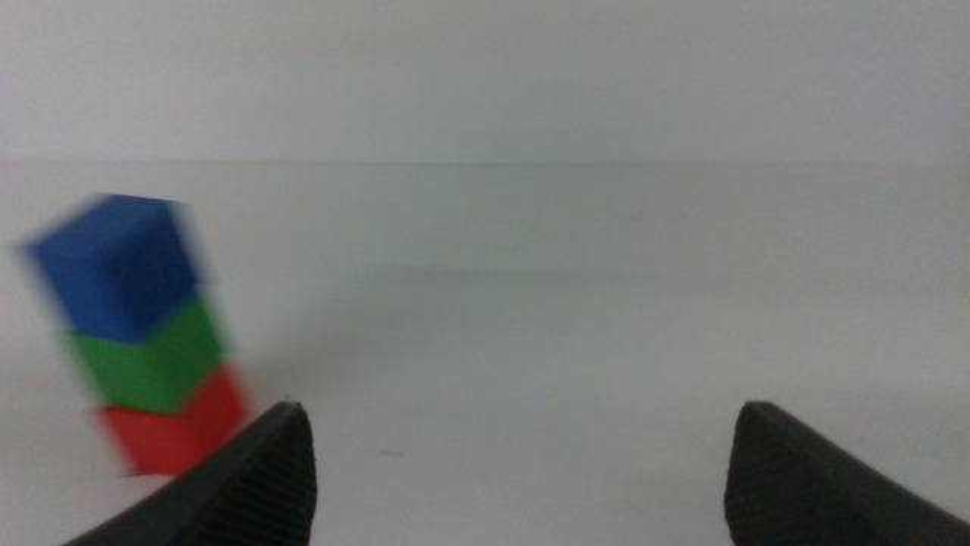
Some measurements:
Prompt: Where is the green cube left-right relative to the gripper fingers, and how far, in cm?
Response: left: 17.2 cm

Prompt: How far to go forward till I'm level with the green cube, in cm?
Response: 19.6 cm

